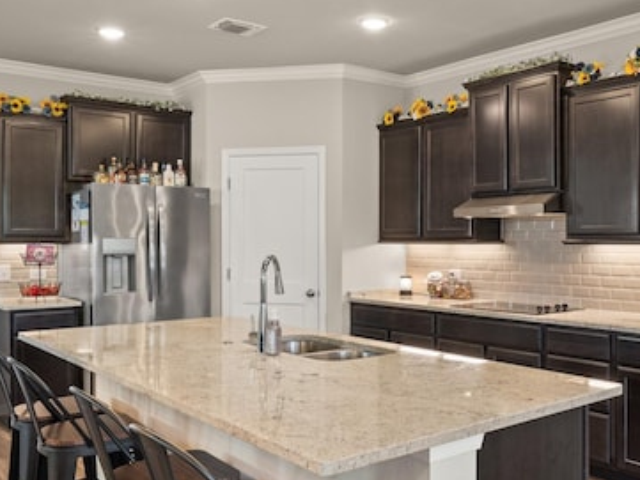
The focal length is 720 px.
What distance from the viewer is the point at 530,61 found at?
4.73 metres

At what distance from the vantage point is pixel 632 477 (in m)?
3.68

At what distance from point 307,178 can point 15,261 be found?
2388 mm

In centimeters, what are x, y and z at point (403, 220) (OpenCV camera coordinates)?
(67, -15, 570)

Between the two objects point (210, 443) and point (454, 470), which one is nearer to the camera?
point (454, 470)

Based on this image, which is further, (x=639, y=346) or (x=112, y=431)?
(x=639, y=346)

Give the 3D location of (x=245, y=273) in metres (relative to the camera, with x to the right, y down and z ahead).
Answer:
(-0.59, 0.27, 5.89)

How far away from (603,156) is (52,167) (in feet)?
13.2

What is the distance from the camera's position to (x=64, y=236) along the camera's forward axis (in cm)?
579

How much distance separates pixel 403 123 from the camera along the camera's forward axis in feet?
18.6

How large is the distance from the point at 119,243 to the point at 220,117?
1329 millimetres

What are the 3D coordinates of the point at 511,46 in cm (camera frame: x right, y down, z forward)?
(136, -137, 503)

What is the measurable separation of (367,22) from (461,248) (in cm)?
197

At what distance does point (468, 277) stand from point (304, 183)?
151cm

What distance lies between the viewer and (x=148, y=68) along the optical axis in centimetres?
591

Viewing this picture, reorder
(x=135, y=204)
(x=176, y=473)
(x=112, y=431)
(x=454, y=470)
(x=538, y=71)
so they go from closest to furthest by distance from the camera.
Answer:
(x=454, y=470)
(x=176, y=473)
(x=112, y=431)
(x=538, y=71)
(x=135, y=204)

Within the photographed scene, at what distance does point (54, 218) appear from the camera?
573cm

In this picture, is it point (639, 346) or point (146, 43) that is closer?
point (639, 346)

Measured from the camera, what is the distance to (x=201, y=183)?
19.9ft

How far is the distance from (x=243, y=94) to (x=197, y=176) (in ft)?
2.56

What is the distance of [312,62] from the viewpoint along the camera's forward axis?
562cm

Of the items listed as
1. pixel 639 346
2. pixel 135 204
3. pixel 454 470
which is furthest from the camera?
pixel 135 204

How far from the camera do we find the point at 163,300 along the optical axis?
5.64m
